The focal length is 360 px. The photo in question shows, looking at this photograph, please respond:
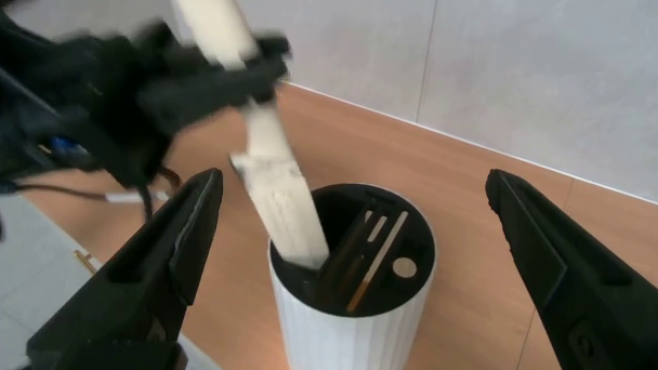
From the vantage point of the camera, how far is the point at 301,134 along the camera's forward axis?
30.55 inches

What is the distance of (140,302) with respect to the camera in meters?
0.08

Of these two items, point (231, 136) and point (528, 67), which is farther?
point (231, 136)

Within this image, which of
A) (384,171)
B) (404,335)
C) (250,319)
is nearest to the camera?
(404,335)

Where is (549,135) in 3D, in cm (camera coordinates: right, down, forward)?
(37.9, -8.5, 60.3)

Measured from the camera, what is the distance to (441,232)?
549 millimetres

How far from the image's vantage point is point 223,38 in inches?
8.11

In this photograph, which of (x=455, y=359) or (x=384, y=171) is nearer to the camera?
(x=455, y=359)

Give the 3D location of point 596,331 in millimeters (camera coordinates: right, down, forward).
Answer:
(58, 32, 76)

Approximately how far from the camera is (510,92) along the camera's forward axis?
600 millimetres

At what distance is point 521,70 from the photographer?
0.57 meters

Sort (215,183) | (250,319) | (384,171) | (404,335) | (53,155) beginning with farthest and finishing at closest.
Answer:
(384,171) → (250,319) → (404,335) → (53,155) → (215,183)

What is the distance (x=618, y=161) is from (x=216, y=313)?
656 millimetres

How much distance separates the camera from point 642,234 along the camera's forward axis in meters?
0.53

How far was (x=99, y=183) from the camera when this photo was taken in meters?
0.69

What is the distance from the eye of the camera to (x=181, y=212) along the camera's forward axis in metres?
0.11

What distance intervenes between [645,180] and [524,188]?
0.62 metres

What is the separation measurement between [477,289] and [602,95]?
1.141 feet

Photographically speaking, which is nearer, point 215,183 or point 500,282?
point 215,183

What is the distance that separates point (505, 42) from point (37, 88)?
0.60 m

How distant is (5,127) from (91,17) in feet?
2.78

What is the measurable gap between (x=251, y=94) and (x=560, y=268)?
0.18 meters

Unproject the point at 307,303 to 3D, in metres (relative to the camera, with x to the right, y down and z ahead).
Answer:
(-0.017, 0.096, 0.286)
